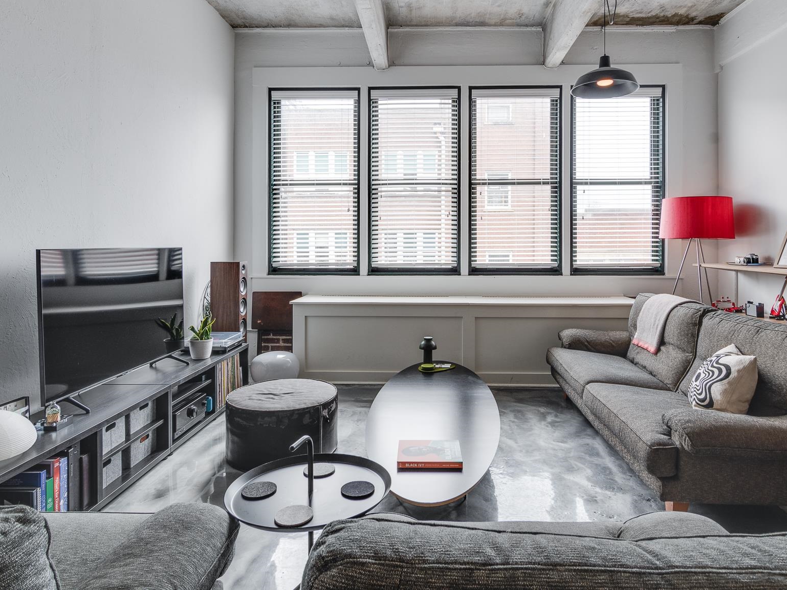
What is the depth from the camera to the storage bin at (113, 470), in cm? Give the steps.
Edges: (120, 451), (103, 488)
Physical size across the line of sight ≈ 20.2 cm
Apparent size = √((120 − 103)² + (488 − 451)²) = 41 px
Focal length ≈ 470 px
Depth = focal length × physical size ÷ apparent size = 470 × 20.2 ÷ 41 = 231.6 cm
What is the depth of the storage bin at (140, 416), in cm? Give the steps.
Edges: (153, 400), (131, 432)
Physical size across the line of sight ≈ 21.3 cm
Apparent size = √((153 − 131)² + (432 − 400)²) = 39 px
Depth = focal length × physical size ÷ apparent size = 470 × 21.3 ÷ 39 = 256.7 cm
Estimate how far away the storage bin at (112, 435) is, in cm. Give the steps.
Edges: (124, 416), (103, 453)
Physical size across the line of sight ≈ 21.3 cm
Apparent size = √((124 − 103)² + (453 − 416)²) = 43 px
Depth = focal length × physical size ÷ apparent size = 470 × 21.3 ÷ 43 = 232.8 cm
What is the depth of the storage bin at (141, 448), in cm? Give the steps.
Edges: (154, 429), (131, 466)
Physical size across the line of sight ≈ 23.6 cm
Apparent size = √((154 − 131)² + (466 − 429)²) = 44 px
Depth = focal length × physical size ÷ apparent size = 470 × 23.6 ÷ 44 = 252.1 cm
